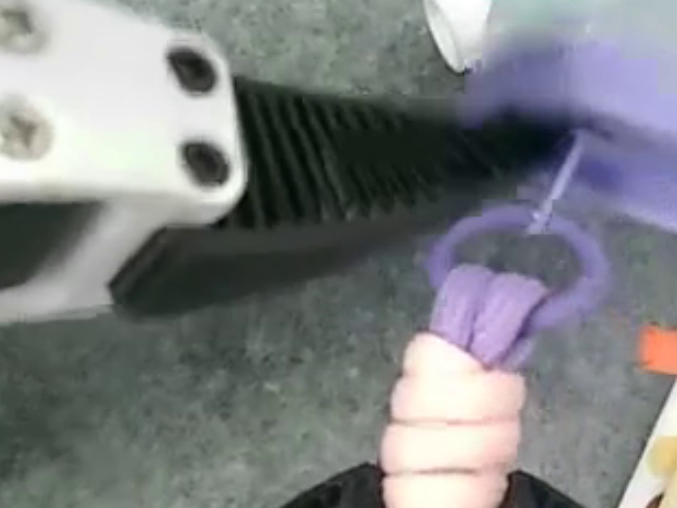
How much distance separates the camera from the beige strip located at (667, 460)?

21.9 centimetres

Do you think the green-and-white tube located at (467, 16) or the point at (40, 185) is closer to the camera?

the point at (40, 185)

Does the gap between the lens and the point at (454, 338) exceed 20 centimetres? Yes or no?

no

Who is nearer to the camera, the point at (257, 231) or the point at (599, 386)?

the point at (257, 231)

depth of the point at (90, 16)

10.3 centimetres

